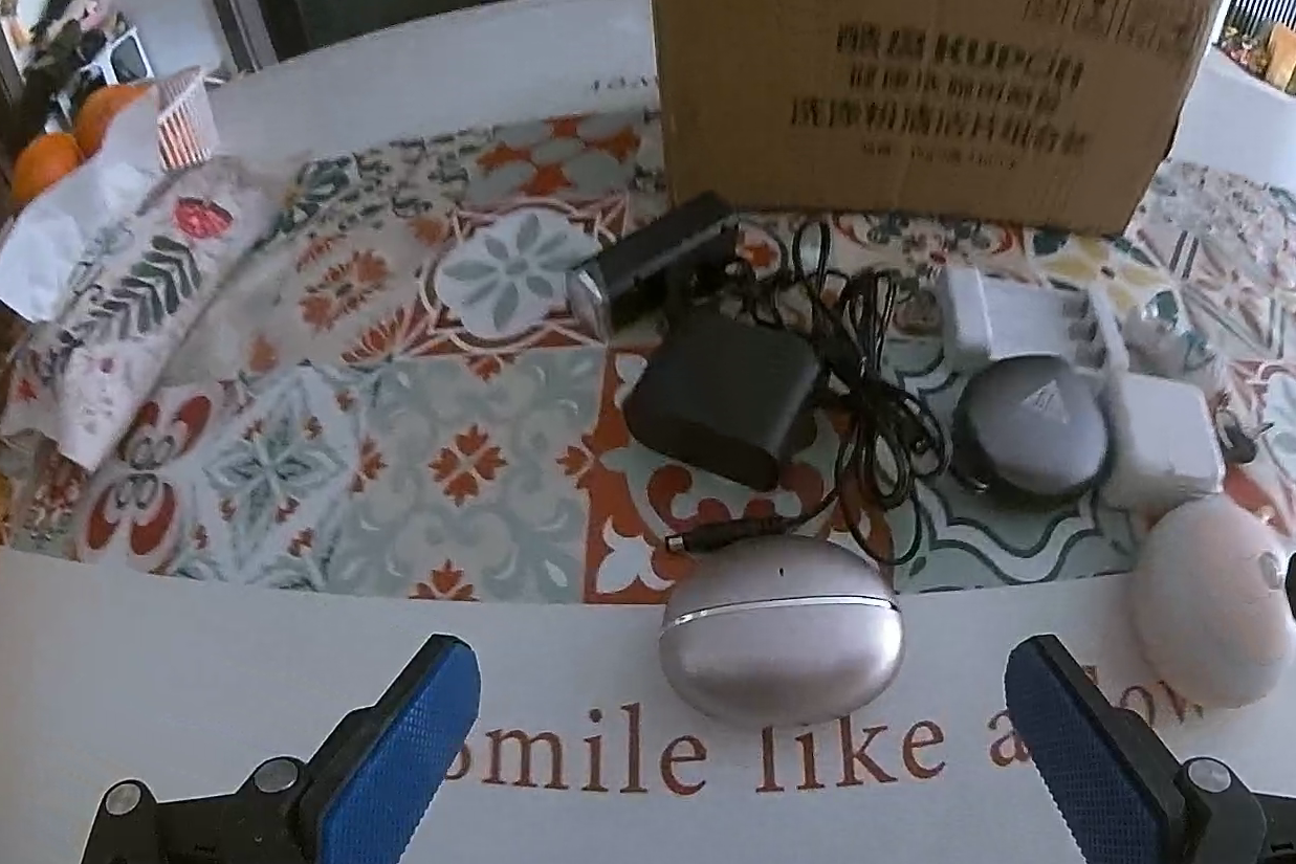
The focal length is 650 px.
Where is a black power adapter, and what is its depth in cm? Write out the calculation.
Position in the image: (723, 396)
Opposite edges: (649, 362), (804, 422)
Size in pixels = √((804 − 649)² + (422 − 362)²) = 166 px
True size ≈ 5.2 cm
Depth = focal length × true size / size in pixels = 650 × 5.2 / 166 = 20.4 cm
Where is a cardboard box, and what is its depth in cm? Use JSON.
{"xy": [868, 37], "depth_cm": 19.9}
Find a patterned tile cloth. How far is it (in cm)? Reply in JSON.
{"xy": [385, 415], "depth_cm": 22.2}
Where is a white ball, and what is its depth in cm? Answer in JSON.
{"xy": [1217, 627], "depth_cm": 14.8}
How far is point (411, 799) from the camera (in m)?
0.080
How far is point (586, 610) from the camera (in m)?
0.184
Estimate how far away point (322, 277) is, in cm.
26.9
